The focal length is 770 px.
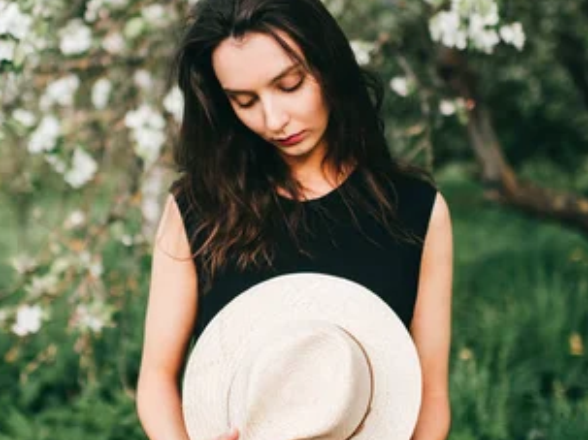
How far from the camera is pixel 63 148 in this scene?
274 centimetres

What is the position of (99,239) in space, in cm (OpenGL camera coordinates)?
(-83, -8, -328)

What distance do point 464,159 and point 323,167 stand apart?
347 inches

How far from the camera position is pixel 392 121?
427cm

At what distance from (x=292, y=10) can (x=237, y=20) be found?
0.11 meters

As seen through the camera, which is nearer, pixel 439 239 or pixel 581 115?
pixel 439 239

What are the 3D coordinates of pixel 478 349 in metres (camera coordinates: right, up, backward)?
(0.96, -0.67, -4.16)

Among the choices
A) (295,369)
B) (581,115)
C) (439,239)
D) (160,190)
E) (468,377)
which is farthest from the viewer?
(581,115)

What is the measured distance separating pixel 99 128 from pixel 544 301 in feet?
8.42

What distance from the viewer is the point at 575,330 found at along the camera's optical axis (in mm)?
4162

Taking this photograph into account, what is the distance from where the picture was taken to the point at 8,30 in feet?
7.86

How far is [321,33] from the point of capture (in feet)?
5.02

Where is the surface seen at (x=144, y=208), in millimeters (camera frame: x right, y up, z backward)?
(-699, 55, -3580)

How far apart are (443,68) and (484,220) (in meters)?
5.13

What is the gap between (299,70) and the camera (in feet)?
4.94

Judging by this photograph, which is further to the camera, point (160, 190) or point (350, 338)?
point (160, 190)

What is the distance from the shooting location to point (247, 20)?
1451mm

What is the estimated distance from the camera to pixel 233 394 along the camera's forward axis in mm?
1418

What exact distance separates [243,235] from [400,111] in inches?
134

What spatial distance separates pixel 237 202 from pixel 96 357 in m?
2.56

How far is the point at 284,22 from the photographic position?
57.7 inches

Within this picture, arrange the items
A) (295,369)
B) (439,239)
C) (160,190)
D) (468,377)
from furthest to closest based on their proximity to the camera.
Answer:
1. (160,190)
2. (468,377)
3. (439,239)
4. (295,369)

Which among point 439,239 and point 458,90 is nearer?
point 439,239
